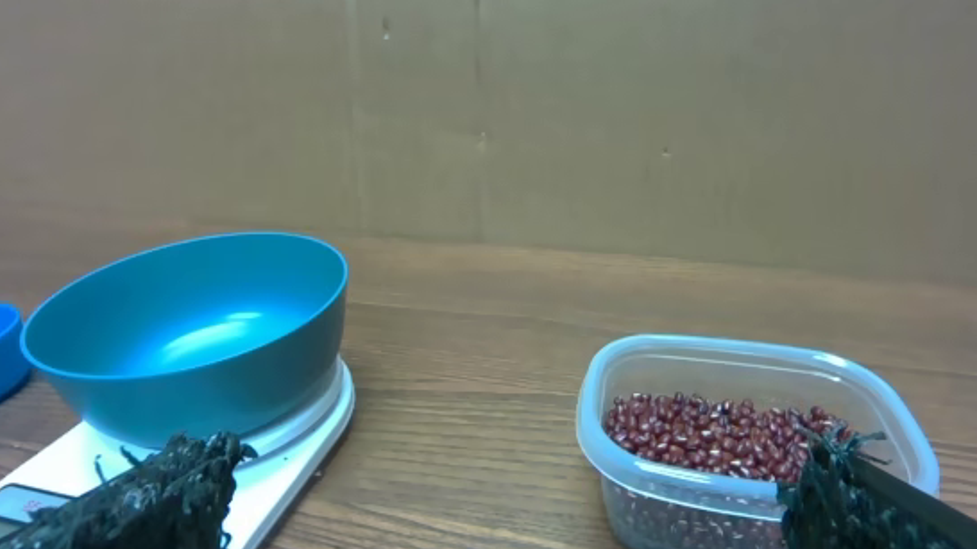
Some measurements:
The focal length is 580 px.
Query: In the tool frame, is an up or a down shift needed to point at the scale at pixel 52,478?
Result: Down.
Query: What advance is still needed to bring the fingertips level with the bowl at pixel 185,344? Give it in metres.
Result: 0.26 metres.
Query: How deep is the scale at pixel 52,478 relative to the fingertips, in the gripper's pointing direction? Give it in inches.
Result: 6 inches.
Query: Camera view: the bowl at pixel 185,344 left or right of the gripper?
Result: Left.
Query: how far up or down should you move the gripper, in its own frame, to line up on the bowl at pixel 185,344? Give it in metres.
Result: 0.15 metres down.
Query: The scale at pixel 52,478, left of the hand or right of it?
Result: Left.
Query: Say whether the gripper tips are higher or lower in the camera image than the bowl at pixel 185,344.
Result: Lower.
